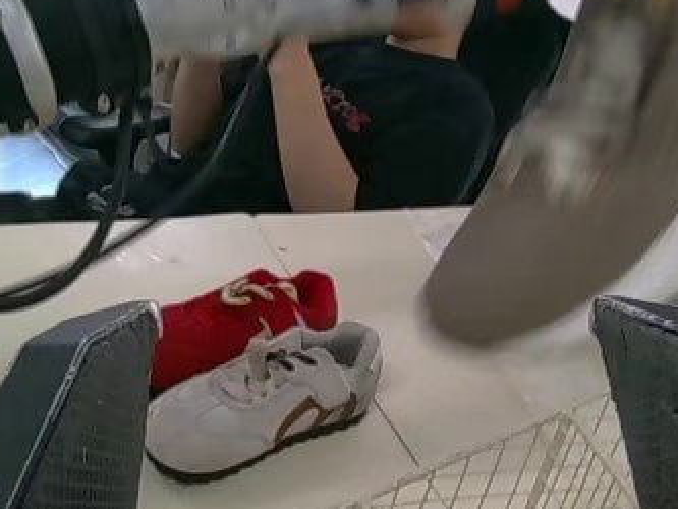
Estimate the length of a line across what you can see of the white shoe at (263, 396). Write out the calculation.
Physical span ≈ 6.6 cm
Edge pixels: (246, 353), (283, 446)
Span in the image = √((283 − 246)² + (446 − 353)²) = 100 px
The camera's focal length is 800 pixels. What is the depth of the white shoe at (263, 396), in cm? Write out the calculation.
Distance = focal length × physical span / span in the image = 800 × 6.6 / 100 = 52.8 cm
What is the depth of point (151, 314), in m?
0.102
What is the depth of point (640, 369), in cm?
9.0
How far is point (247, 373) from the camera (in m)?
0.509
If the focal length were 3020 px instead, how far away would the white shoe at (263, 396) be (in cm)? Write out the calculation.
Distance = focal length × physical span / span in the image = 3020 × 6.6 / 100 = 199.3 cm
